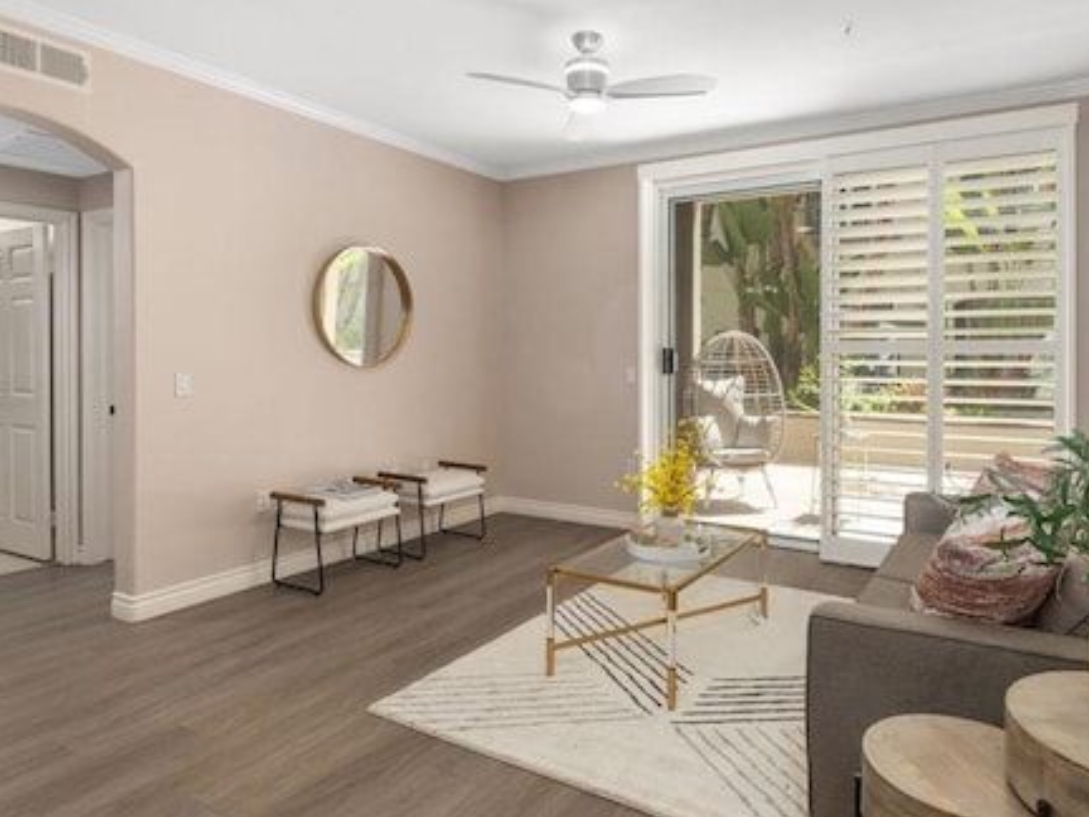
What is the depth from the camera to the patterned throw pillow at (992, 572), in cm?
195.6
